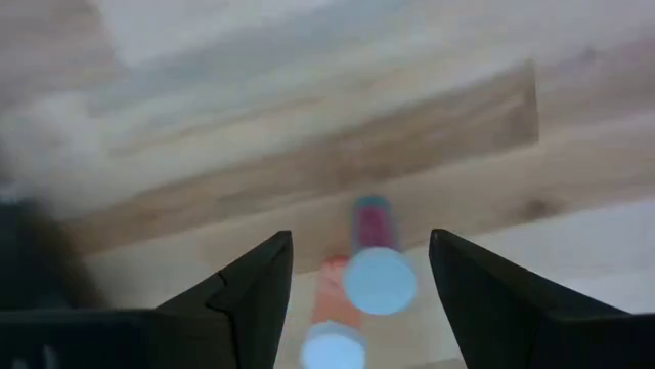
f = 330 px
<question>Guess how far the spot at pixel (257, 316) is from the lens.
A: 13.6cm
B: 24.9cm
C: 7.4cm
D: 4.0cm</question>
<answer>C</answer>
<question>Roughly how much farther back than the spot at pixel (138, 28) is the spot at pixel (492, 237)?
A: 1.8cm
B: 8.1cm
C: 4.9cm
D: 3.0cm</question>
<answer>D</answer>
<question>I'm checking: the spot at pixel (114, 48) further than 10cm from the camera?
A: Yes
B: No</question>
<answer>A</answer>
